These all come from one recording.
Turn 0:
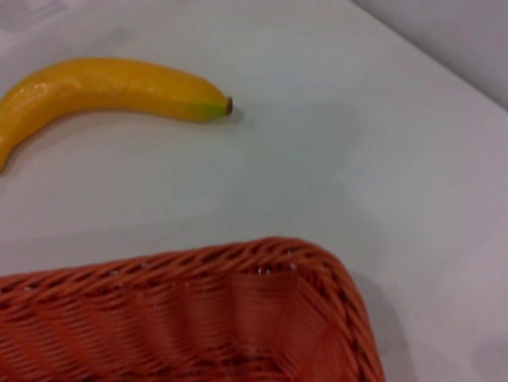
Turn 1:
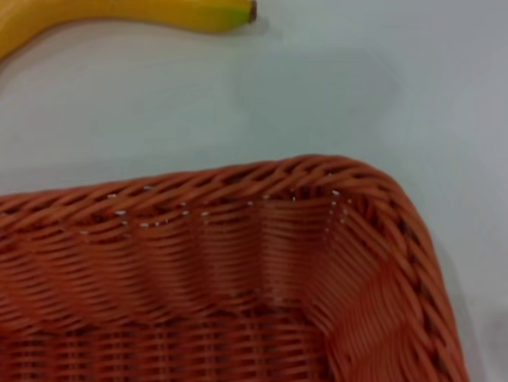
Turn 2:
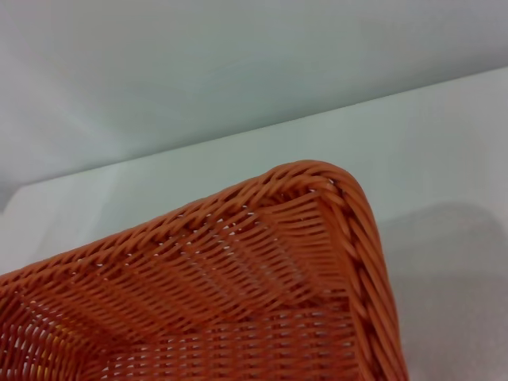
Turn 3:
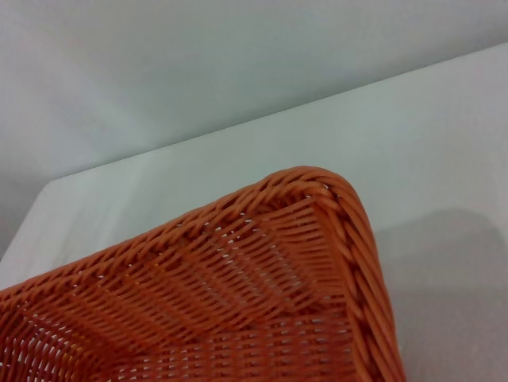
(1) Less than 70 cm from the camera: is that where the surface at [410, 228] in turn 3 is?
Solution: yes
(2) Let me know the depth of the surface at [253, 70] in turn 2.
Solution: 48 cm
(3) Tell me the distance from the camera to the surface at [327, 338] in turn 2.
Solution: 33 cm
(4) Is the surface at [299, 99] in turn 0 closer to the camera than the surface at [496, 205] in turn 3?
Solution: no
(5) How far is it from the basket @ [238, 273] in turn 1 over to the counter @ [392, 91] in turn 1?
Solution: 16 cm
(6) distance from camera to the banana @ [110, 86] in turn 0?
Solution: 38 cm
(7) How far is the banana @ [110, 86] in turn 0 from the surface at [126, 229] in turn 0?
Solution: 11 cm
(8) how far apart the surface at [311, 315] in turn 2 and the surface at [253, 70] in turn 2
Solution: 25 cm
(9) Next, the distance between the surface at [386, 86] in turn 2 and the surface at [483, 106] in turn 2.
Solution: 11 cm
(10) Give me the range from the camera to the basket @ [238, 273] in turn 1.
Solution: 26 cm
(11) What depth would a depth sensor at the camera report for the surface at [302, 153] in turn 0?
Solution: 38 cm
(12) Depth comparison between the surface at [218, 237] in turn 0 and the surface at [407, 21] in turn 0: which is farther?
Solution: the surface at [407, 21] in turn 0
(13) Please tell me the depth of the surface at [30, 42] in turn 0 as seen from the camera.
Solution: 46 cm
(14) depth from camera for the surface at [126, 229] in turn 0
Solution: 36 cm
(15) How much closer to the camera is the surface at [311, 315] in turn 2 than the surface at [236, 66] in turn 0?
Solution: 8 cm
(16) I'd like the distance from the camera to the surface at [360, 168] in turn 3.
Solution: 41 cm
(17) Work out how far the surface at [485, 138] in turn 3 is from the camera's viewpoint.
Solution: 36 cm
